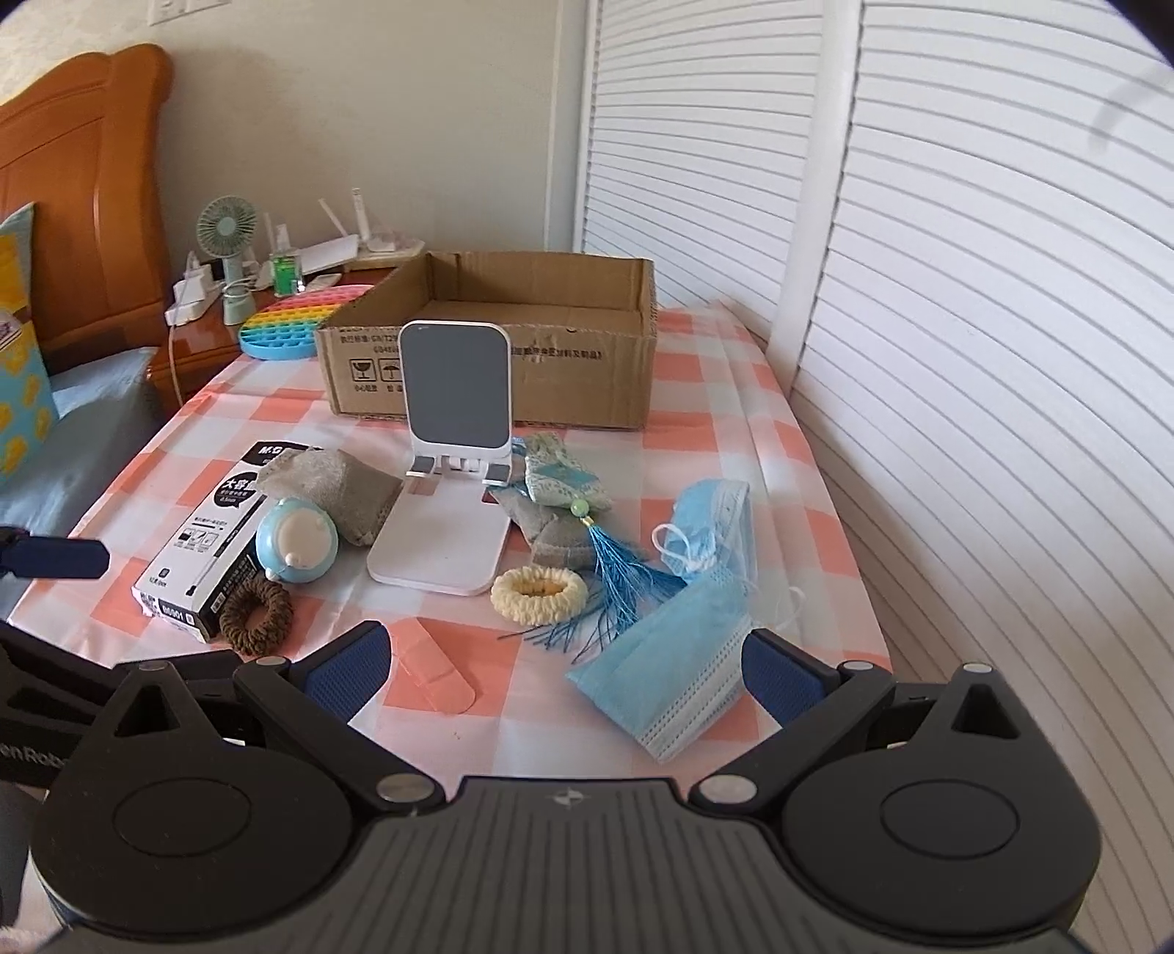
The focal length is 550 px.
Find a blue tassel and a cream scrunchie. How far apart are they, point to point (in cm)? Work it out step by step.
Blue tassel: pixel (620, 566), depth ≈ 28.3 cm
Cream scrunchie: pixel (538, 595), depth ≈ 28.1 cm
Difference across the image ≈ 4.5 cm
Depth difference = 28.3 - 28.1 = 0.2 cm
Total distance = √(difference across the image² + depth difference²) = √(4.5² + 0.2²) = 4.5 cm
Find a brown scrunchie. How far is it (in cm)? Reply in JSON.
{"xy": [255, 613], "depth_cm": 26.0}
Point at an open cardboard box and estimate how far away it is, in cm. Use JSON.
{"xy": [575, 385], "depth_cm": 37.7}
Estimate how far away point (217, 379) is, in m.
0.48
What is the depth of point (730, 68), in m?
0.50
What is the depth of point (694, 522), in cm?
26.5
